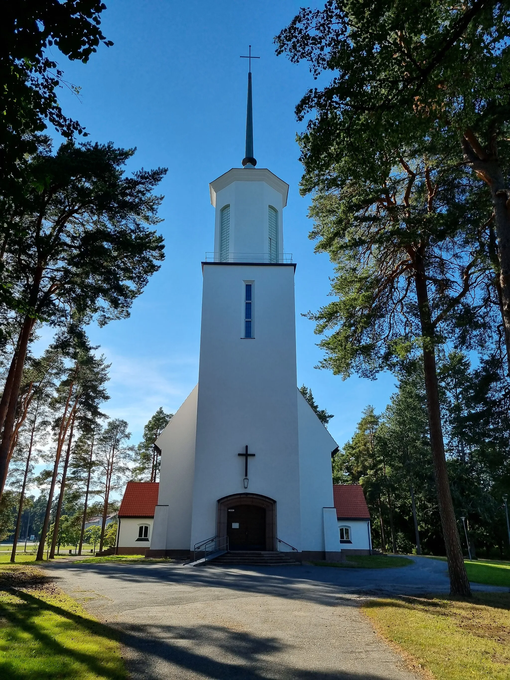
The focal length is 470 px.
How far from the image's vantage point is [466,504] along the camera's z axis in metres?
34.2

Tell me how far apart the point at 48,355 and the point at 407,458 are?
90.1 feet

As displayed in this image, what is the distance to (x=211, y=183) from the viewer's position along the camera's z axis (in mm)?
24562

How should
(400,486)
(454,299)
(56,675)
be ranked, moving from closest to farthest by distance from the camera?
(56,675)
(454,299)
(400,486)

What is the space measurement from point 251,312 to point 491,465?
12.3m

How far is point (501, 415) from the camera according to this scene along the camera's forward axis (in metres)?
13.2

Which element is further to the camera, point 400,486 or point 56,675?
point 400,486

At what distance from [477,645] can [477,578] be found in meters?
13.2

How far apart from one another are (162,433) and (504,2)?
70.7 feet

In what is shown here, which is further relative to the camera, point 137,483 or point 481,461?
point 137,483

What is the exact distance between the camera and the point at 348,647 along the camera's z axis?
239 inches

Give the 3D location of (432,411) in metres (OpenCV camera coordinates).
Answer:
(4.42, 1.79, 11.75)

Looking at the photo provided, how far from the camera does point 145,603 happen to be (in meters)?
8.66

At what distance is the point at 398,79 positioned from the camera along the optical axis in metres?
6.75

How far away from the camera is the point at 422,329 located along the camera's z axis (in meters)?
12.0

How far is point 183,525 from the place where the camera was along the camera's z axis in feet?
70.7

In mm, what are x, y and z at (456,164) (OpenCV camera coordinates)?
(4342, -3771, 10164)

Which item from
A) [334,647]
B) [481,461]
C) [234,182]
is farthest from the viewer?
[234,182]

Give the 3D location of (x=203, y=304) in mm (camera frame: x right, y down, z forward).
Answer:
(-2446, -1702, 22578)

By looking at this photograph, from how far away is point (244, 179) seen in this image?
23.9 metres

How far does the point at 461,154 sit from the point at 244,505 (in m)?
15.5

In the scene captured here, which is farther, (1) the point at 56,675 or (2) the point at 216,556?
(2) the point at 216,556

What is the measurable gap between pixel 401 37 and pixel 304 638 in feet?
27.6
